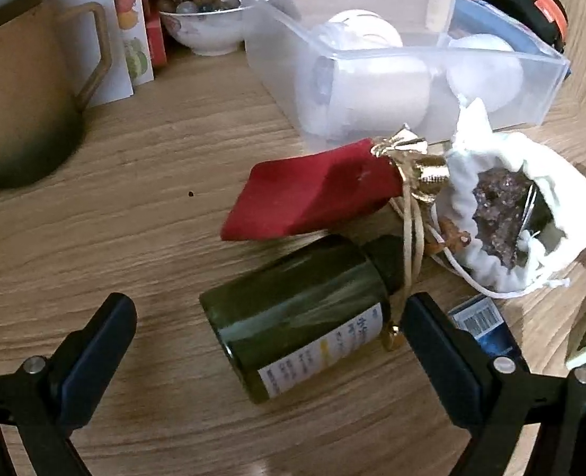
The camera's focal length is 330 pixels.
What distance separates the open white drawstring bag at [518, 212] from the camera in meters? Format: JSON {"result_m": 0.116}
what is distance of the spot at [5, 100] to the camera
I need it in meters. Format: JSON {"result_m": 0.110}
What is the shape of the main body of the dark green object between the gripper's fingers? Roughly cylindrical
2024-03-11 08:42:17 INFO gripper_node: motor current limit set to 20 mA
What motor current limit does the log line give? 20 mA
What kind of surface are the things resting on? They are resting on a brown surface with a wood grain.
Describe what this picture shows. Two black gripper fingers reach around a dark green bottle lying on its side, with a red and gold item, a white drawstring bag and a clear plastic container nearby.
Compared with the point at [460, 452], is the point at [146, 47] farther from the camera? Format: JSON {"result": true}
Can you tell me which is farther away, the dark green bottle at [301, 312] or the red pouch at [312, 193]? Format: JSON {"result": "red pouch"}
